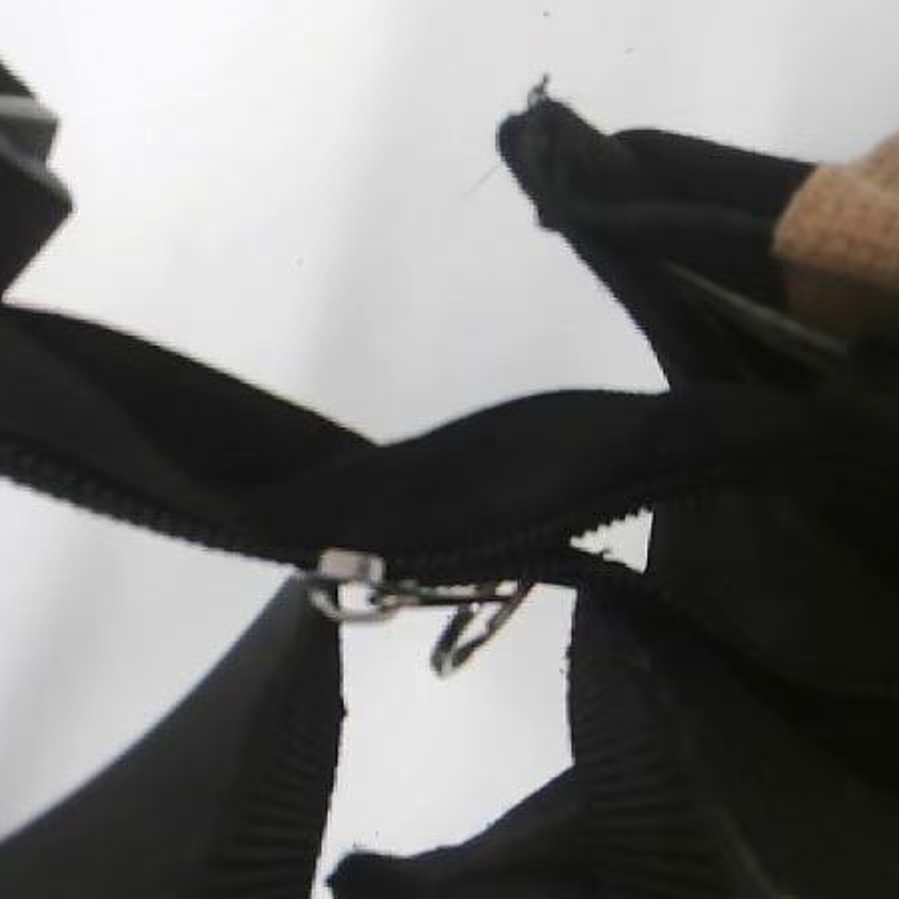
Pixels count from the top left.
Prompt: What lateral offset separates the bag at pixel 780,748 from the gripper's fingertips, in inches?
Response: Right 1.0 inches

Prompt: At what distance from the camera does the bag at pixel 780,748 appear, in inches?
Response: Around 3.1 inches

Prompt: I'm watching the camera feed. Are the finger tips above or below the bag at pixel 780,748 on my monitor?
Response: Above

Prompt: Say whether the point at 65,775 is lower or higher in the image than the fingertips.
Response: Lower

